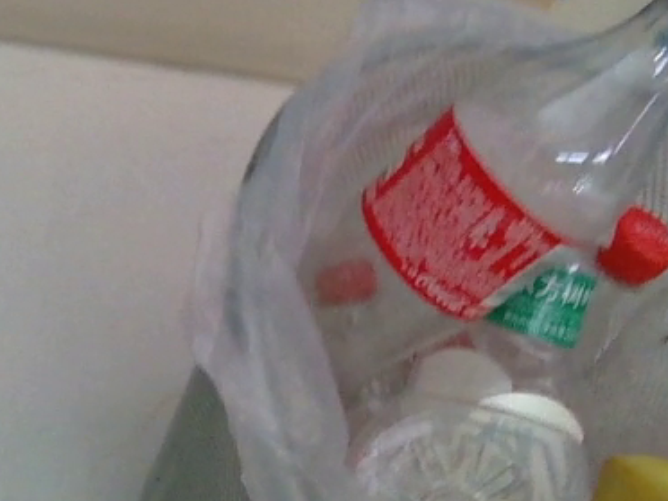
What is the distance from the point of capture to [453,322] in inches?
10.04

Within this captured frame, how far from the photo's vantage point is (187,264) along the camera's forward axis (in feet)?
1.609

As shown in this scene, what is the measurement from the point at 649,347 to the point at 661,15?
0.455ft

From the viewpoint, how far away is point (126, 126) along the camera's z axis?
0.536 meters

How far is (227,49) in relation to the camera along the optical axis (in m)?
0.619

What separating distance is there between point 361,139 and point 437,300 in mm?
61

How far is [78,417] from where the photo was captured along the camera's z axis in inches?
15.83

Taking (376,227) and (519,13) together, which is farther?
(519,13)

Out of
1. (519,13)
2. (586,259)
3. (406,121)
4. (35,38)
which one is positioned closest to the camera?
(406,121)

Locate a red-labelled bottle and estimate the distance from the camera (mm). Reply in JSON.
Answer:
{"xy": [487, 216], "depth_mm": 226}

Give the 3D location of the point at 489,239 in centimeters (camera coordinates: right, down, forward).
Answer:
(4.8, -0.4, 22.8)

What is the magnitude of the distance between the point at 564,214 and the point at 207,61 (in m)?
0.469

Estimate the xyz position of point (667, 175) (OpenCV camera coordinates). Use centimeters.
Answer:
(12.1, -2.8, 27.1)

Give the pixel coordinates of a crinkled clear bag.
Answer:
(273, 272)

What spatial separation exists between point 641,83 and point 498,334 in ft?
0.351

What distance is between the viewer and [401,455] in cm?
20.4

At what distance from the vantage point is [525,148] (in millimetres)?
230

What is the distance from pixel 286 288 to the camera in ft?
0.498
